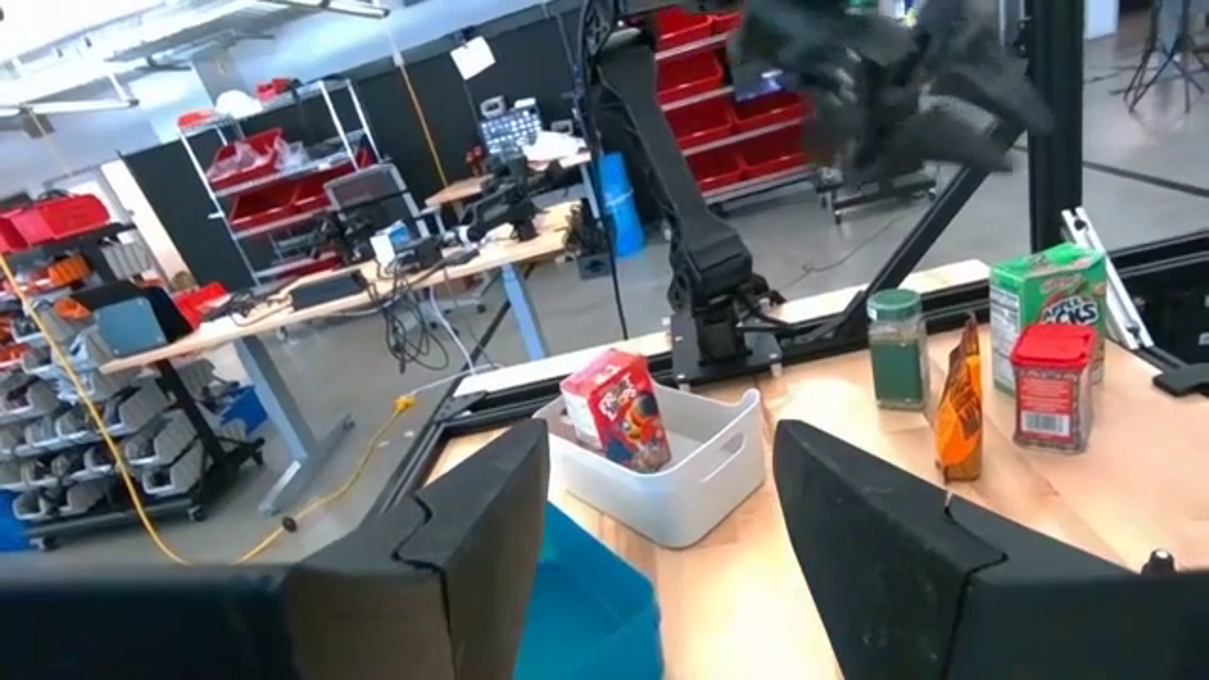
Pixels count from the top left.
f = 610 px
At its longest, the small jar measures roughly 11.3 centimetres.
